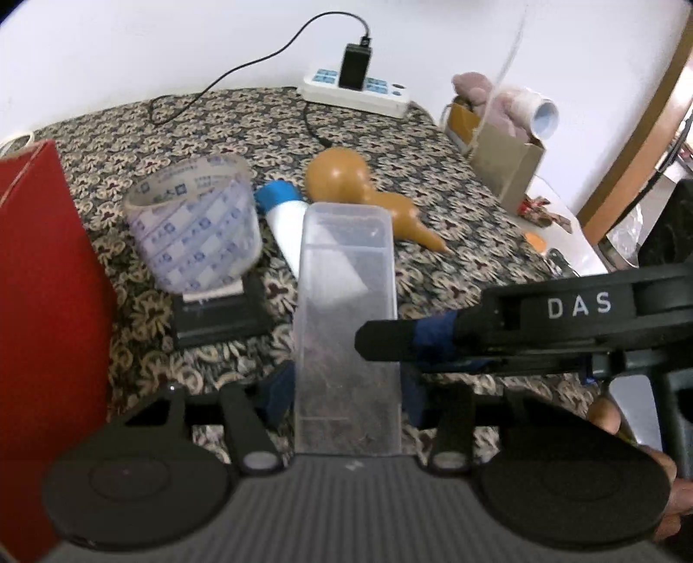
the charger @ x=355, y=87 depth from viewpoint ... 40 centimetres
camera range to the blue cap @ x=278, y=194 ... 25 centimetres
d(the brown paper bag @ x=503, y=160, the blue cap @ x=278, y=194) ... 32 centimetres
